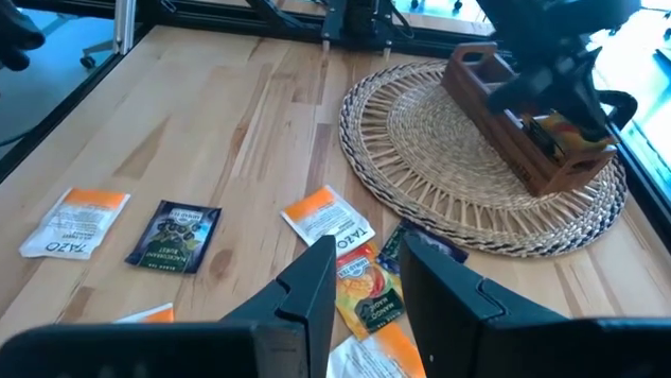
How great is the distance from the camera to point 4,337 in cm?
26.7

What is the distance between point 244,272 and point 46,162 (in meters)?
0.268

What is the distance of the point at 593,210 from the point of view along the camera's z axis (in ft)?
1.284

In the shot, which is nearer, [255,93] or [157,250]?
[157,250]

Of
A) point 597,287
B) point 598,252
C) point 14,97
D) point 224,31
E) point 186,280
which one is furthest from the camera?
point 224,31

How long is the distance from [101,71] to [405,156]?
17.92 inches

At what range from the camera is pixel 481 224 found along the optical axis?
0.369 metres

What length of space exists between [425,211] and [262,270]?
0.181 meters

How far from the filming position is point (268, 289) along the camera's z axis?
6.9 cm

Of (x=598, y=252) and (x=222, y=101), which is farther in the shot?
(x=222, y=101)

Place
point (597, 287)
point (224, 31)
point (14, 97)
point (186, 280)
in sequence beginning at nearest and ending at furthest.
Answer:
point (186, 280), point (597, 287), point (14, 97), point (224, 31)

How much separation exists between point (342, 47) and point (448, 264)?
0.584 meters

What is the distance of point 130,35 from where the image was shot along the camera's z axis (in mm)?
551

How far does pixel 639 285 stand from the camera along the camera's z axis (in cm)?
33.7

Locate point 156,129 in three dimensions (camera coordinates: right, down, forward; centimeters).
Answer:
(-22.5, -7.5, 43.3)

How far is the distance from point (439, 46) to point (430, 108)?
0.186m

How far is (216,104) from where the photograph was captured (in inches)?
18.69

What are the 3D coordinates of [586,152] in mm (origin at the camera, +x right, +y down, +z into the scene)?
(269, -39, 361)

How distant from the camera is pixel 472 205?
0.386 meters

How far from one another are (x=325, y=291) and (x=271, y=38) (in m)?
0.614

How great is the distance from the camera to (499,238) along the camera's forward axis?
35.6cm

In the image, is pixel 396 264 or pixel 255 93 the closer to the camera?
pixel 396 264

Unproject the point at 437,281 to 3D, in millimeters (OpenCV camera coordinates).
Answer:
(22, 20, 74)
